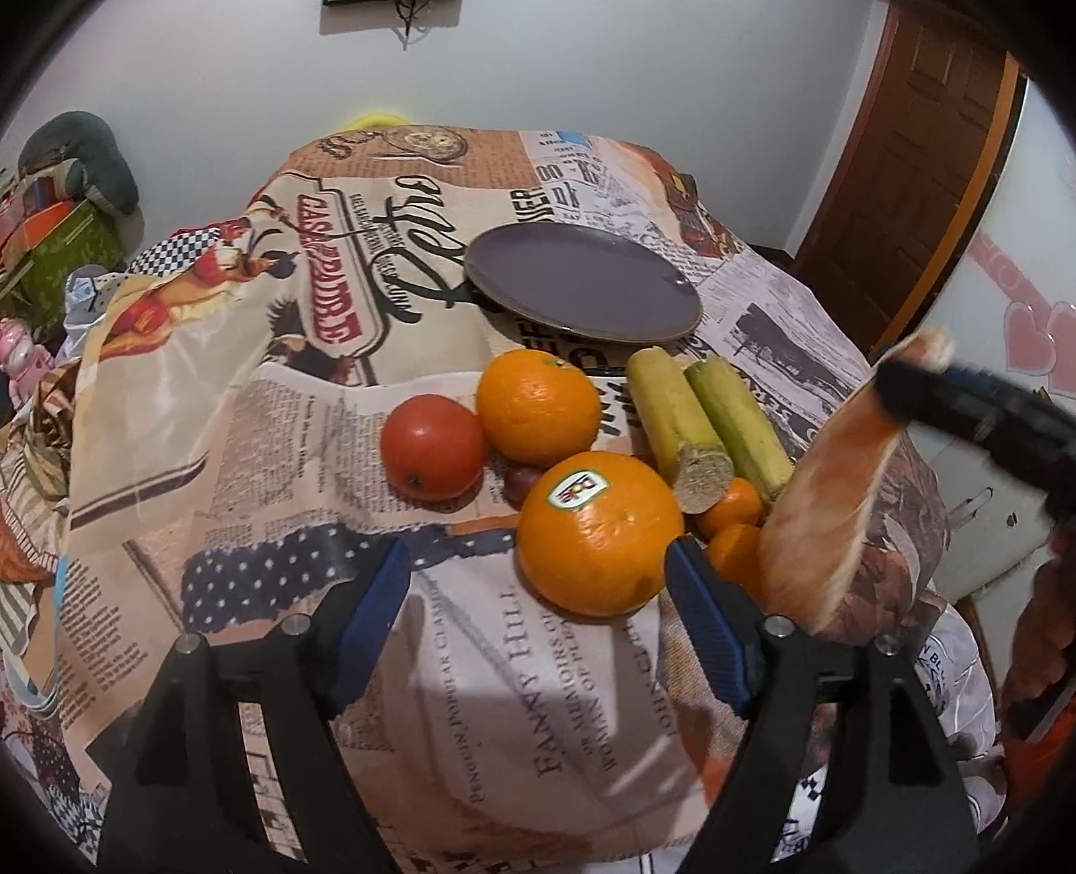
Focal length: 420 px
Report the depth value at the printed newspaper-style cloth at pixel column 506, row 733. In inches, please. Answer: It's roughly 4.8 in from the lens.
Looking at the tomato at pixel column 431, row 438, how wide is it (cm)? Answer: roughly 4.6 cm
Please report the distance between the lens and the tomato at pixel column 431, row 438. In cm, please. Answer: The camera is 17.0 cm from the tomato at pixel column 431, row 438.
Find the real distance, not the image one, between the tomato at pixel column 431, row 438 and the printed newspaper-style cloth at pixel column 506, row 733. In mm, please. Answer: That's roughly 122 mm.
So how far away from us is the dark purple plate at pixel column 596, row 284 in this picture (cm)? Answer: 32.8 cm or so.
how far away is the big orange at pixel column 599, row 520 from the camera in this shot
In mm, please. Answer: Estimated at 142 mm.
